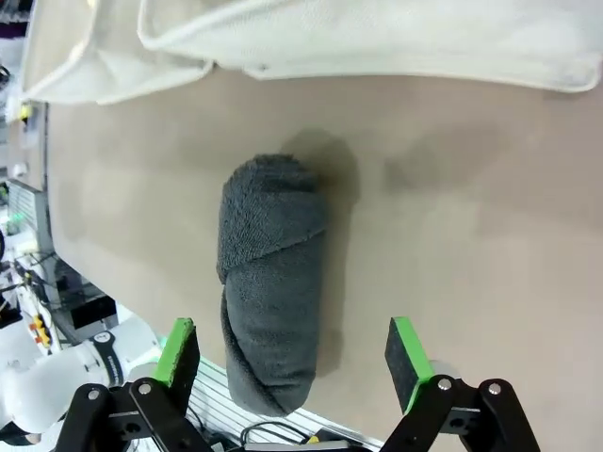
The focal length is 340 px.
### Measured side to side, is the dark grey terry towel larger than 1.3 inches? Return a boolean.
true

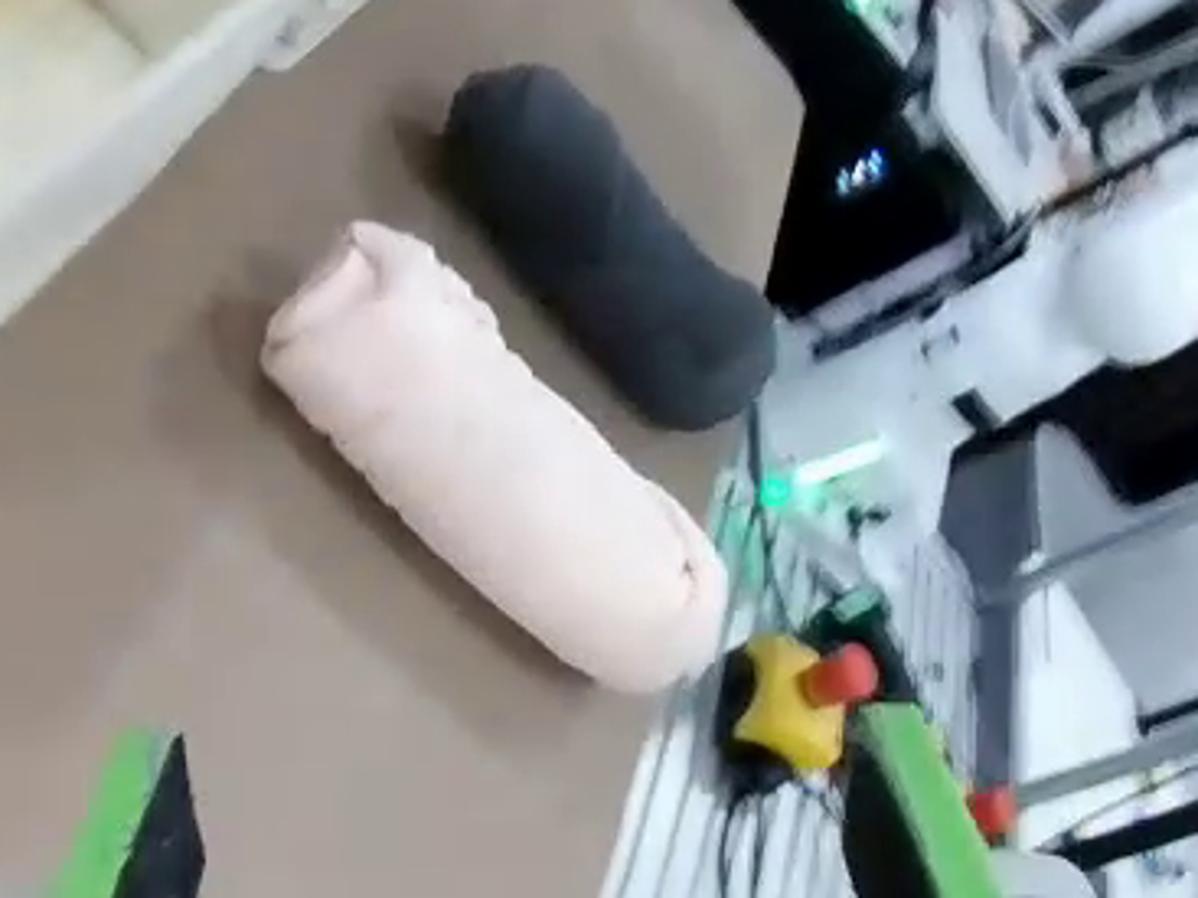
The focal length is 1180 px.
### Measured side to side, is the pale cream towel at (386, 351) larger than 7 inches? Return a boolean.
false

